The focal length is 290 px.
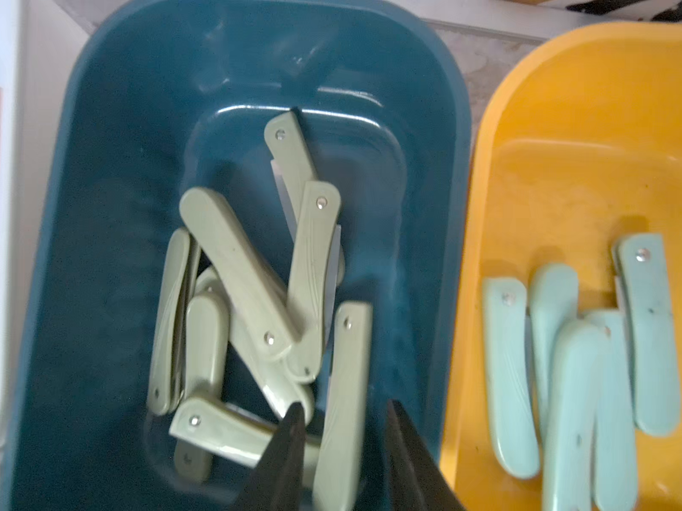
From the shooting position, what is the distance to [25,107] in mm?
122

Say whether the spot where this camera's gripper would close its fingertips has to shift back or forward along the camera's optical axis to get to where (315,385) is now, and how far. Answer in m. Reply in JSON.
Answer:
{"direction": "forward", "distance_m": 0.068}

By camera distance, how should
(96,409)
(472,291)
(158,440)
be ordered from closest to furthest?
(472,291) → (96,409) → (158,440)

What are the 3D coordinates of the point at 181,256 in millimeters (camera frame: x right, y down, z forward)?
(-89, 1, 162)

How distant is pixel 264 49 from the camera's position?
140 mm

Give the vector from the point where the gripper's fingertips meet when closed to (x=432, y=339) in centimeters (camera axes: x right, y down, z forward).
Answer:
(3.2, -2.1, 1.1)

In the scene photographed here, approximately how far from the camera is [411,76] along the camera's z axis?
12.4cm

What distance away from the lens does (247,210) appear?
0.568 ft

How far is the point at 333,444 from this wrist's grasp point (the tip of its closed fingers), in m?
0.06

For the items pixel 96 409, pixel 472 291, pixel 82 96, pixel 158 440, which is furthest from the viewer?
pixel 158 440

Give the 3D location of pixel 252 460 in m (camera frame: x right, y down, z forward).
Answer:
(-0.046, 0.099, 0.151)

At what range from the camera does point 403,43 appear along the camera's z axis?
0.369 ft

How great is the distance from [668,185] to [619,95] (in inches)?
2.69

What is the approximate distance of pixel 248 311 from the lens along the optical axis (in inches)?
5.76

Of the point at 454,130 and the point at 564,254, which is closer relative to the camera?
the point at 454,130

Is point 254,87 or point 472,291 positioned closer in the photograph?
point 472,291

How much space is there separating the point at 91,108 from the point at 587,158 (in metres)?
0.25

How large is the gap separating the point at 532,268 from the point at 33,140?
246mm

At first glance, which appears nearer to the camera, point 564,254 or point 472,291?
point 472,291

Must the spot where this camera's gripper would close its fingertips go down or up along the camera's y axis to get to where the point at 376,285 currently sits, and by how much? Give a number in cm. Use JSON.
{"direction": "up", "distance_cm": 3.4}

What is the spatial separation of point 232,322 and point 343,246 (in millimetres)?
73

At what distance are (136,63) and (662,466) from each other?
32.5 cm

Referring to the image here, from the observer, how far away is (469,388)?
158 millimetres

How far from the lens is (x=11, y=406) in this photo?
0.382ft

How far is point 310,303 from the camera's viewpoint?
15.0 cm

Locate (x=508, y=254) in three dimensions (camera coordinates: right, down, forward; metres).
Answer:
(0.094, -0.001, 0.160)

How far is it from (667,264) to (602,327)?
0.05 meters
